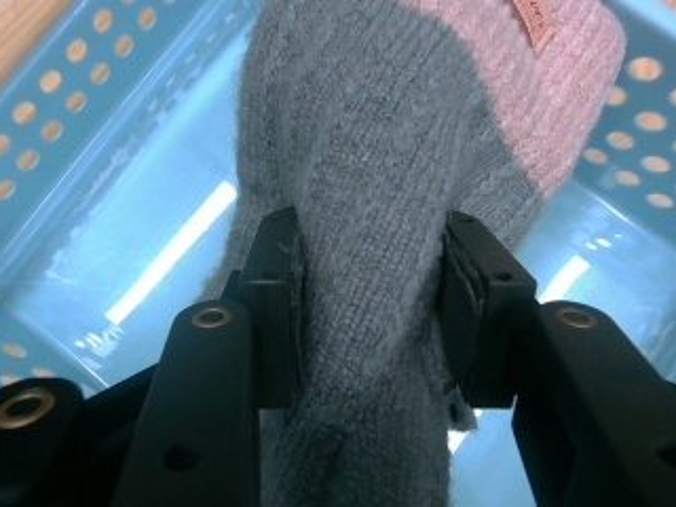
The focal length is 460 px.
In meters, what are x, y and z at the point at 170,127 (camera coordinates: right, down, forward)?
(-0.076, -0.057, 0.207)

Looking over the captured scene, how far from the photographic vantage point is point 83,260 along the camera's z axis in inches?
7.83

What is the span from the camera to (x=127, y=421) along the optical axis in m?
0.066

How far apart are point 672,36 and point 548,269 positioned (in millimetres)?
100

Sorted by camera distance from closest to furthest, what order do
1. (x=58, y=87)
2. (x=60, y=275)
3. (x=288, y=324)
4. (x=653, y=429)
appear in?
(x=653, y=429) < (x=288, y=324) < (x=58, y=87) < (x=60, y=275)

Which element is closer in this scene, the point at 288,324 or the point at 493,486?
the point at 288,324

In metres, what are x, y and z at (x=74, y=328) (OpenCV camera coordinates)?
(-0.113, 0.032, 0.195)

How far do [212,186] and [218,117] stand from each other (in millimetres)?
33

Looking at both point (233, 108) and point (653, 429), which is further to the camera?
point (233, 108)

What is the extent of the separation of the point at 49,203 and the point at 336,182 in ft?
0.544

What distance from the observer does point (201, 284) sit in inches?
7.77

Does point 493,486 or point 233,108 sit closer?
point 493,486

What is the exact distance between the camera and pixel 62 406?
5.8 cm

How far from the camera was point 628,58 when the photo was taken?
0.442 feet

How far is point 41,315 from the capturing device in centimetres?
19.6

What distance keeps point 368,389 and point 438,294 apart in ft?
0.080

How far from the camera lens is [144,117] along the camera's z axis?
20.7 centimetres

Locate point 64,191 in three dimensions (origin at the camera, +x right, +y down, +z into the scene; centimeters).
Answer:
(-12.1, -2.8, 20.2)

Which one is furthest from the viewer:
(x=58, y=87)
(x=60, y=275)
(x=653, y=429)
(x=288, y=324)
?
(x=60, y=275)

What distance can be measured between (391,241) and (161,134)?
15.5 cm

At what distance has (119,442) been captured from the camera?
64 millimetres

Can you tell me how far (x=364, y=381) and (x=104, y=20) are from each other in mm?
169

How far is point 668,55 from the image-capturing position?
0.416 feet
